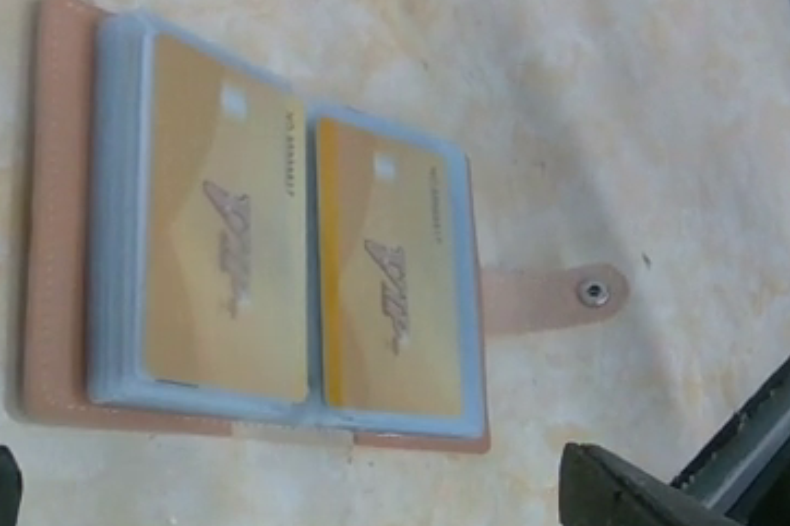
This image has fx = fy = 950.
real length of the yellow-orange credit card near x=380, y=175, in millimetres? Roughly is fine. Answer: Around 84 millimetres
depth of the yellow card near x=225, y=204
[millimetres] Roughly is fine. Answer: Around 235 millimetres
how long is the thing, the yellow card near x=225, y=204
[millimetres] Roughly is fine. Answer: Around 84 millimetres
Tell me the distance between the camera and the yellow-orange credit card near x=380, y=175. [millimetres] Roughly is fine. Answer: Around 284 millimetres
